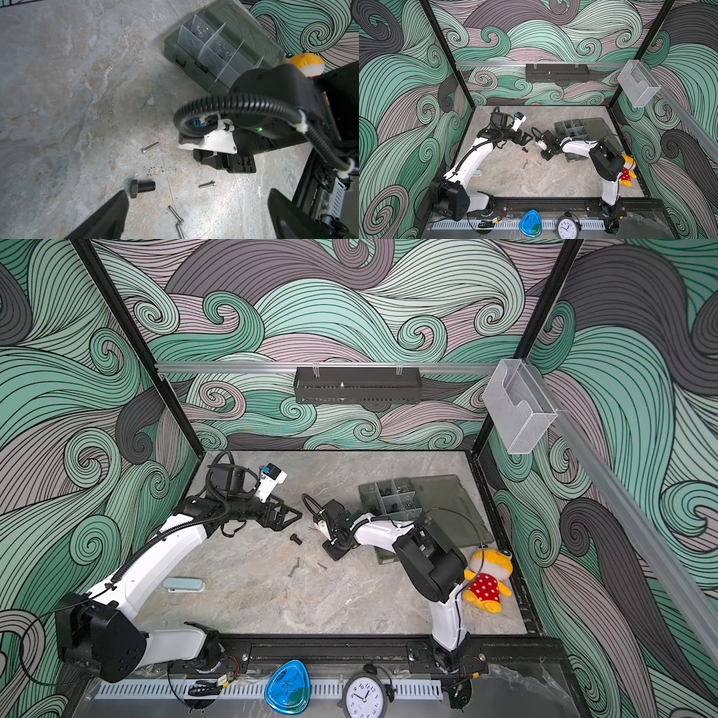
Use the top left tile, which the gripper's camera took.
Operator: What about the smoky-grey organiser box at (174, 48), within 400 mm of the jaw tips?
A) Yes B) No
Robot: A) Yes
